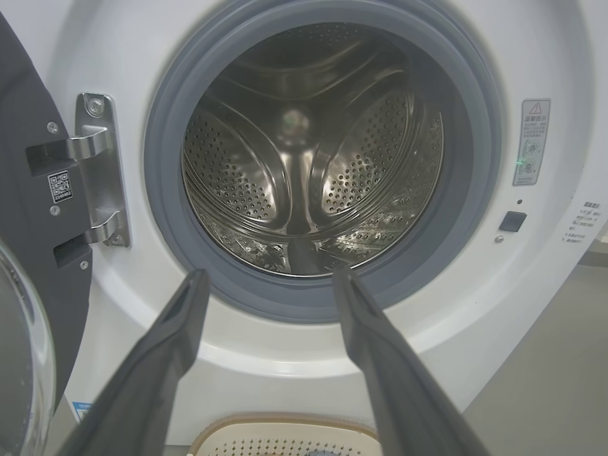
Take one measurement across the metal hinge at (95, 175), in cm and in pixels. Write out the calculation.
Physical span ≈ 12.3 cm
Endpoints: (85, 92), (104, 243)
Span in pixels = √((104 − 85)² + (243 − 92)²) = 152 px
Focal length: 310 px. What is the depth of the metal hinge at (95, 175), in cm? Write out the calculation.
Distance from the camera = focal length × physical span ÷ span in pixels = 310 × 12.3 ÷ 152 = 25.1 cm
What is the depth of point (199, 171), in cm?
60.4
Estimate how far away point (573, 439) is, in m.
0.575
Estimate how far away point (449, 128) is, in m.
0.287
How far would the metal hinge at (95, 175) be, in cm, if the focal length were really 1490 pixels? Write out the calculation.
Distance from the camera = focal length × physical span ÷ span in pixels = 1490 × 12.3 ÷ 152 = 120.6 cm
